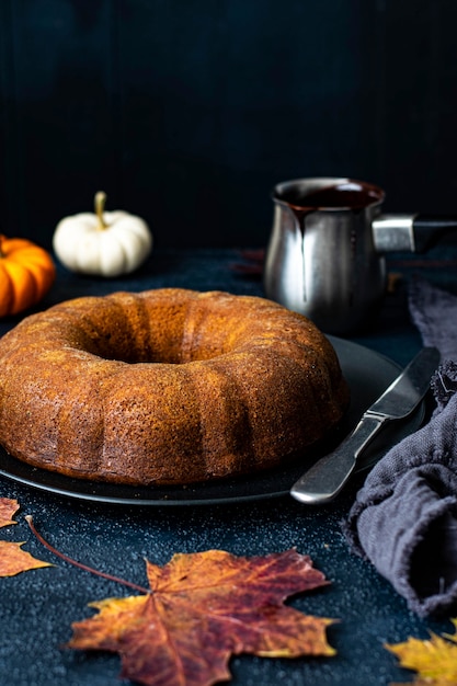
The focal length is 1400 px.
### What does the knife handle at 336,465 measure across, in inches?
Approximately 0.7 inches

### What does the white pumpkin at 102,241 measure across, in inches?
Approximately 3.4 inches

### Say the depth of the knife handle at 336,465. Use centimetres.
Approximately 77.6 centimetres

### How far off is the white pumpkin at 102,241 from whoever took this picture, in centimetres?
Approximately 123.0 centimetres

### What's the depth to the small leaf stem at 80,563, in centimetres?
Approximately 74.5 centimetres

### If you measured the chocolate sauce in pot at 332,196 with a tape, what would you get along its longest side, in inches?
Approximately 3.2 inches

